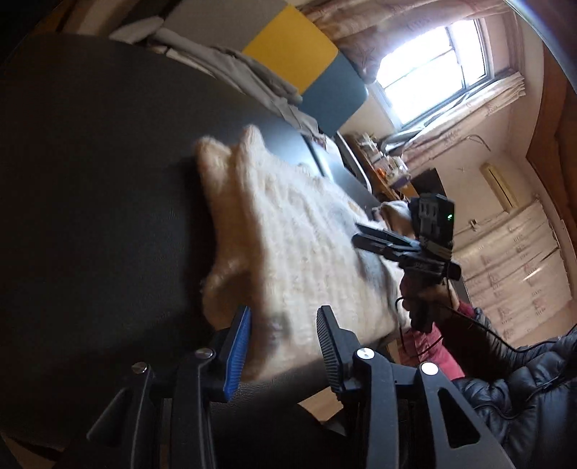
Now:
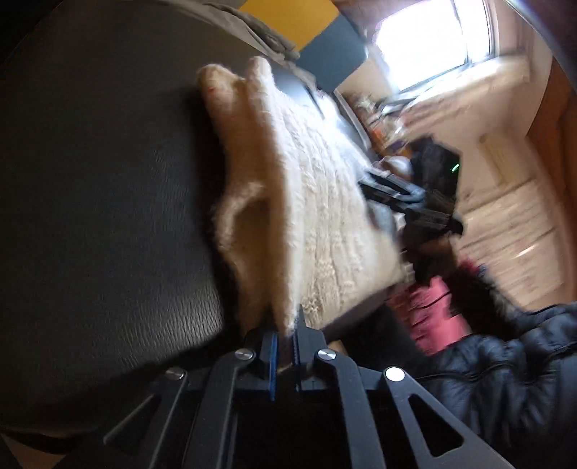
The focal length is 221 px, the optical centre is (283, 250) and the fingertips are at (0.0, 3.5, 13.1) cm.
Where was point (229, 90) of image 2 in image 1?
[220, 166]
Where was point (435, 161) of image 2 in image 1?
[429, 214]
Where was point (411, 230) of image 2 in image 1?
[409, 277]
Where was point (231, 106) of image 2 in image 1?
[221, 184]
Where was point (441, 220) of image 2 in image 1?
[437, 269]
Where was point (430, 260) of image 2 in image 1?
[427, 306]
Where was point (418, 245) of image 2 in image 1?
[417, 292]
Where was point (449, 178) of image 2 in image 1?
[444, 227]
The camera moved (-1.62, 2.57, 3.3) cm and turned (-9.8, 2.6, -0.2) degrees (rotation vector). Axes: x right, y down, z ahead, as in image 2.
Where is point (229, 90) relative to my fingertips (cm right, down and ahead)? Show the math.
In image 1: (220, 166)
Lens distortion: too large to triangulate
Estimated depth ≈ 12.9 cm
Right of the camera ≈ -4.0 cm
Down from the camera ≈ -11.9 cm
Offset = (right, down, depth) − fingertips = (-4.0, -11.9, 12.9) − (0.0, 3.5, 13.1) = (-4.0, -15.4, -0.2) cm
Would the fingertips close on that exact spot? no
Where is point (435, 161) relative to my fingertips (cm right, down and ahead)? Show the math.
In image 1: (429, 214)
Lens distortion: too large to triangulate
Estimated depth ≈ 21.5 cm
Right of the camera ≈ 19.3 cm
Down from the camera ≈ -11.4 cm
Offset = (right, down, depth) − fingertips = (19.3, -11.4, 21.5) − (0.0, 3.5, 13.1) = (19.3, -14.9, 8.4) cm
Would the fingertips close on that exact spot? no
